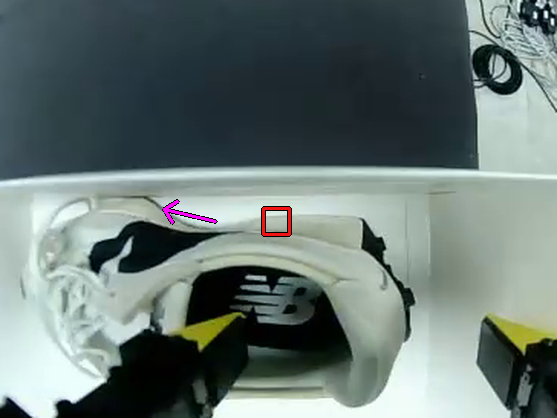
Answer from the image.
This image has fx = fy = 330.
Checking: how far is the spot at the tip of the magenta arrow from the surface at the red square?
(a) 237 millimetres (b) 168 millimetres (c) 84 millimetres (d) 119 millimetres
c
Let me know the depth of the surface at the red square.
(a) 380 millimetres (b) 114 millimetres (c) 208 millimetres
c
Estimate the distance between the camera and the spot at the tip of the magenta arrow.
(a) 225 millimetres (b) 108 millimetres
a
